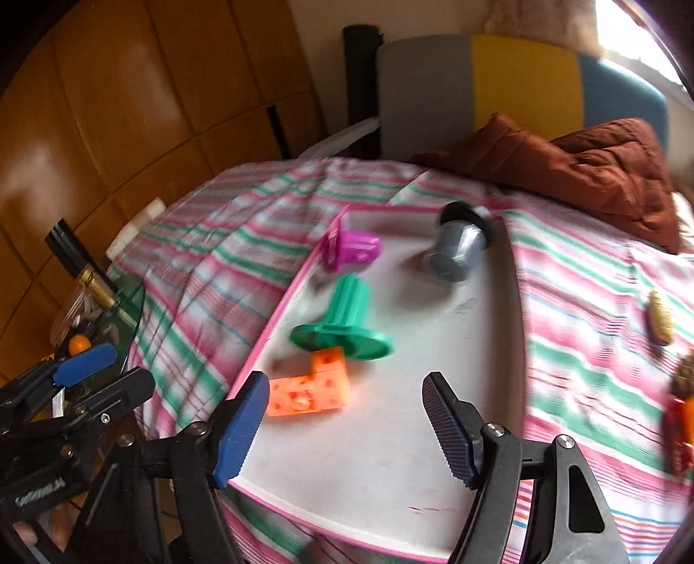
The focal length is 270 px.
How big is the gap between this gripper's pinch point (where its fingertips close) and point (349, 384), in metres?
0.060

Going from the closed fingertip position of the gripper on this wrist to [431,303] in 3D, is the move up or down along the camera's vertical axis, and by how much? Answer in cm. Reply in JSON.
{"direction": "up", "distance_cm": 3.6}

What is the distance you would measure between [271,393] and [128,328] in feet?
1.046

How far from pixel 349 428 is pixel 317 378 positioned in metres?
0.040

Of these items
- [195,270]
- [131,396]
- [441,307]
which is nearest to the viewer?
[131,396]

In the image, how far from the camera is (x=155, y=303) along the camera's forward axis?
1.023 ft

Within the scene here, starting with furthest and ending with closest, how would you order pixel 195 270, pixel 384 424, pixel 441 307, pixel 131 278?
1. pixel 131 278
2. pixel 195 270
3. pixel 441 307
4. pixel 384 424

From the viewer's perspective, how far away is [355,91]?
2.830 ft

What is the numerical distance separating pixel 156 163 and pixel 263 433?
3.133 feet

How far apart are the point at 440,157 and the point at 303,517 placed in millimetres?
468

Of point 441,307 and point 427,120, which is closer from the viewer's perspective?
point 441,307

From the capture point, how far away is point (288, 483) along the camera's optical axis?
0.144 meters

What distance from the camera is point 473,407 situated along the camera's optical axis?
83mm

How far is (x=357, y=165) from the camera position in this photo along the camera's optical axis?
472 millimetres

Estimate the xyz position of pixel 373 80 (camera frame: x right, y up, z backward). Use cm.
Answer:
(11.4, 89.7, -78.8)

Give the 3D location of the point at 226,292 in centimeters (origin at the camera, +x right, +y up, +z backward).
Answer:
(-14.3, 1.3, -29.8)

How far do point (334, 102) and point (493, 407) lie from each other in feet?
4.967

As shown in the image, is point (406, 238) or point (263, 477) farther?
point (406, 238)

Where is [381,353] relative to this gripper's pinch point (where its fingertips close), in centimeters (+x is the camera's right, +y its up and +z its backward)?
(2.4, 0.2, -5.2)

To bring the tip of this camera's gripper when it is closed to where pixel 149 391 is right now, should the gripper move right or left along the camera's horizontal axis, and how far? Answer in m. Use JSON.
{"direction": "left", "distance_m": 0.104}

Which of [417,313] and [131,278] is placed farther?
[131,278]

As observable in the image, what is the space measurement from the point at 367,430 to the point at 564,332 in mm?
180

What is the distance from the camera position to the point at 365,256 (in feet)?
0.810

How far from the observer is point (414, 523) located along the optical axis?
113 millimetres

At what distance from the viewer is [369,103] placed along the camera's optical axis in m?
0.874

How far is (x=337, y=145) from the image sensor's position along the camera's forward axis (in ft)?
2.384

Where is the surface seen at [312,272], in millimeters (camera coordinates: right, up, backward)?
(-31, 29, -251)
